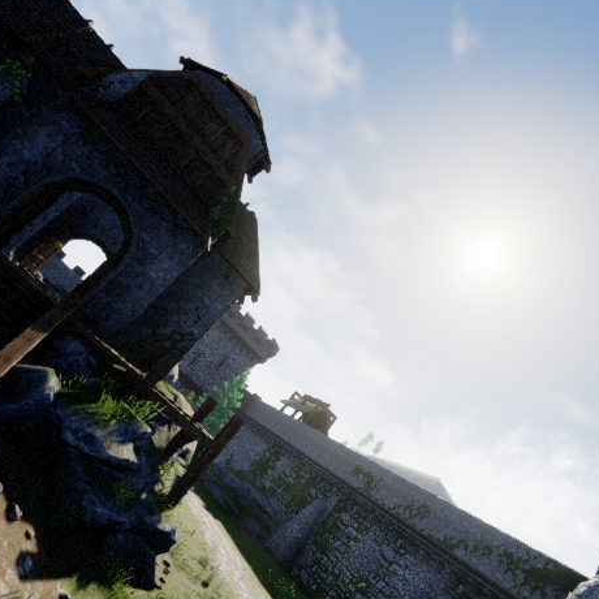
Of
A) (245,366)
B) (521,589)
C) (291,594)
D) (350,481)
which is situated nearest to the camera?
(521,589)

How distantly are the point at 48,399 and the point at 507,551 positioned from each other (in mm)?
23909

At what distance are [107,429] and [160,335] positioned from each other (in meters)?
8.28

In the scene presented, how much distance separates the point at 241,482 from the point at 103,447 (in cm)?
2877

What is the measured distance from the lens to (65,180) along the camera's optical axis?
1318 centimetres

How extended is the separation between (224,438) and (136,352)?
21.0 feet

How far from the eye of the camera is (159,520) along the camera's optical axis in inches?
428

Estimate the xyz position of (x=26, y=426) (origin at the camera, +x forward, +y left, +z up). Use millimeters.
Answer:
(8534, 5753, -2683)

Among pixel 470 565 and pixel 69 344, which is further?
pixel 470 565

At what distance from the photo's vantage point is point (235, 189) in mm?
15914

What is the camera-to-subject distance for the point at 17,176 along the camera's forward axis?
12709 mm

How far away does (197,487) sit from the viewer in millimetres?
31431

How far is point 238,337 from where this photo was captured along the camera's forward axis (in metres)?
52.5

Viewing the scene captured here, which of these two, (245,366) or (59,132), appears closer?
(59,132)

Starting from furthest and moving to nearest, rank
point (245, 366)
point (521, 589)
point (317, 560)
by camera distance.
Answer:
1. point (245, 366)
2. point (317, 560)
3. point (521, 589)

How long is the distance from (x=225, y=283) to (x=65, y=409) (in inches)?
414

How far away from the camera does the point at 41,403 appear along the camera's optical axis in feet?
27.6

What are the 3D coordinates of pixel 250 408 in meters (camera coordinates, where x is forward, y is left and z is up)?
(54.25, 6.57, -14.46)

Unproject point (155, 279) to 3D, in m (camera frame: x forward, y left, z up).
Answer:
(14.51, 5.06, 0.67)

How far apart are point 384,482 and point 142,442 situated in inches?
941

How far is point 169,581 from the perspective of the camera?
488 inches

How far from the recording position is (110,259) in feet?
47.3
